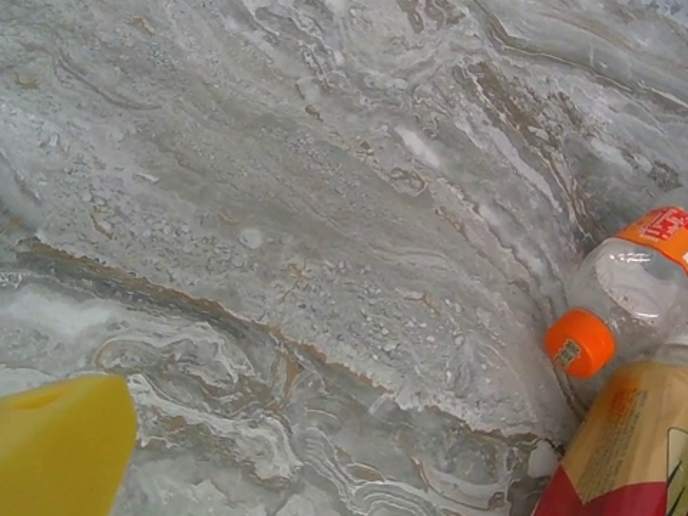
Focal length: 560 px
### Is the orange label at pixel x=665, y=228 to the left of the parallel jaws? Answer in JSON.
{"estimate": false}

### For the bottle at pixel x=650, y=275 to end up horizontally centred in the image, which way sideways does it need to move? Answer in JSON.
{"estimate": "left"}

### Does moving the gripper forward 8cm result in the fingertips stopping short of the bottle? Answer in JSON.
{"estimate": true}

